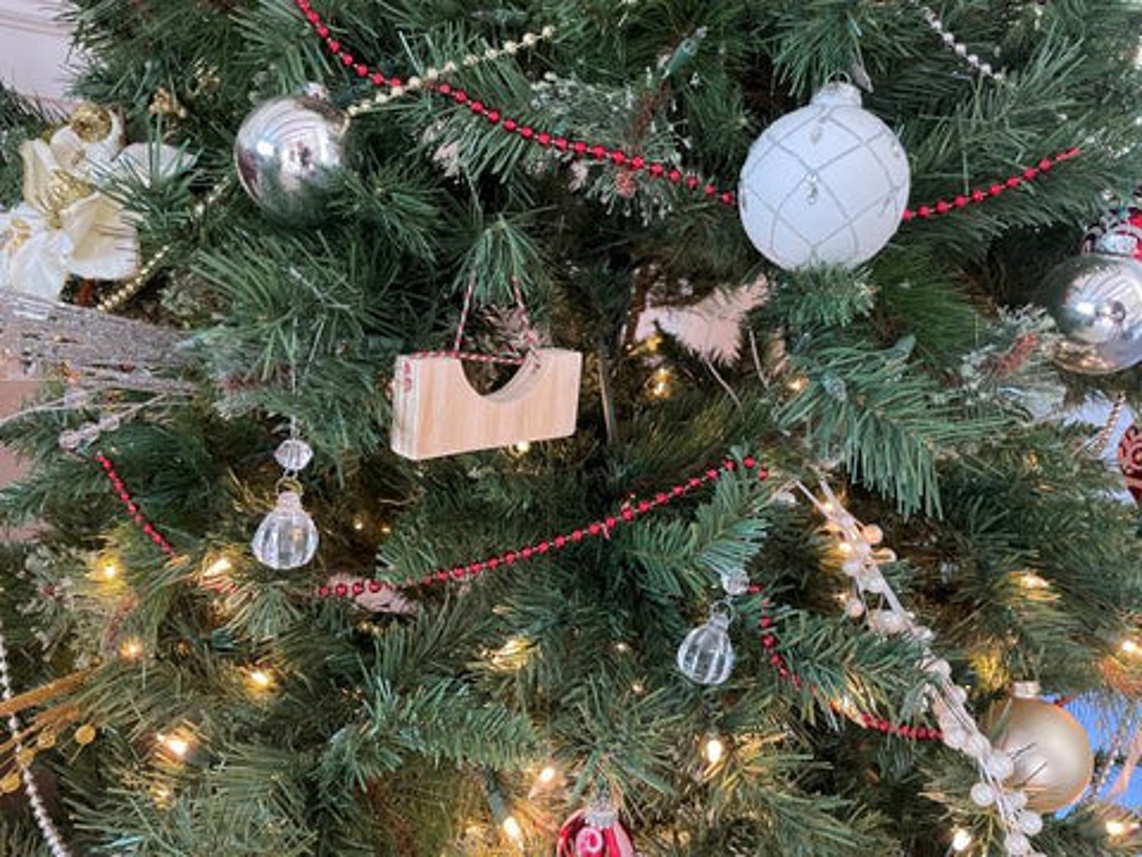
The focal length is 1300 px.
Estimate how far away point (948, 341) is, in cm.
63.6
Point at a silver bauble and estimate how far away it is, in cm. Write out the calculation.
Pixel: (291, 155)
Opposite edges: (281, 222), (300, 96)
Span in the image = sqrt((300 - 281)^2 + (222 - 96)^2) = 127 px
Actual span ≈ 5.9 cm
Depth = focal length * actual span / span in the image = 1300 * 5.9 / 127 = 60.4 cm
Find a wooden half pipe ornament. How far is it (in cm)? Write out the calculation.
Pixel: (477, 415)
Opposite edges: (393, 415), (576, 393)
Span in the image = sqrt((576 - 393)^2 + (415 - 393)^2) = 184 px
Actual span ≈ 8.9 cm
Depth = focal length * actual span / span in the image = 1300 * 8.9 / 184 = 62.9 cm
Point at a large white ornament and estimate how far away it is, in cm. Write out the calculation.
Pixel: (824, 184)
Opposite edges: (774, 263), (869, 113)
Span in the image = sqrt((869 - 774)^2 + (263 - 113)^2) = 178 px
Actual span ≈ 7.9 cm
Depth = focal length * actual span / span in the image = 1300 * 7.9 / 178 = 57.7 cm
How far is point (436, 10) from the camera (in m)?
0.618
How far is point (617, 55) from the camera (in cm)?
62.3
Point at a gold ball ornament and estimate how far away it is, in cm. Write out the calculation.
Pixel: (1040, 748)
Opposite edges: (1009, 698), (1074, 801)
Span in the image = sqrt((1074 - 1009)^2 + (801 - 698)^2) = 122 px
Actual span ≈ 6.7 cm
Depth = focal length * actual span / span in the image = 1300 * 6.7 / 122 = 71.4 cm
